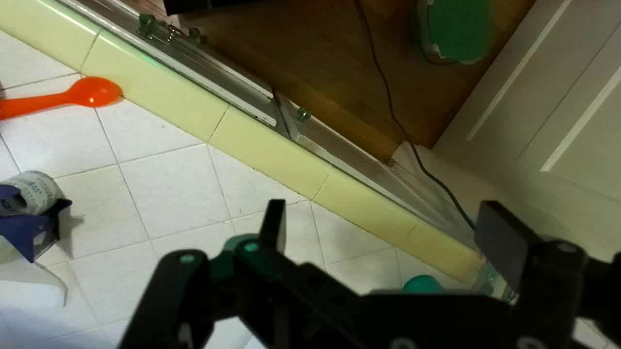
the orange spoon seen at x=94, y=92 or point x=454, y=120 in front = orange spoon seen at x=94, y=92
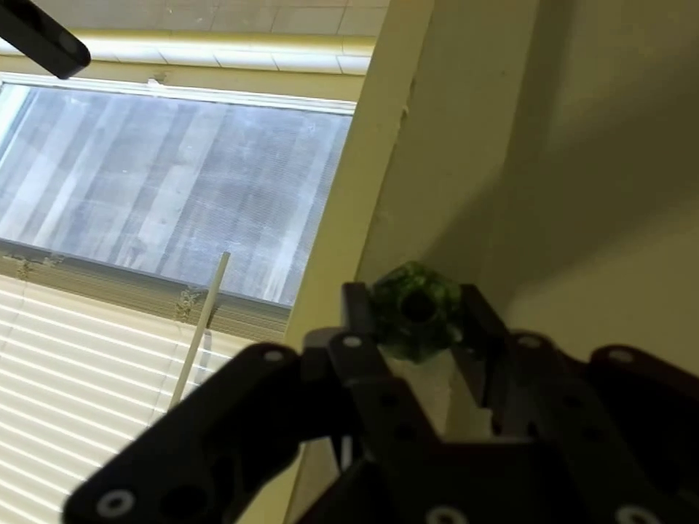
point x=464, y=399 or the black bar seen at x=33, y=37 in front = point x=464, y=399
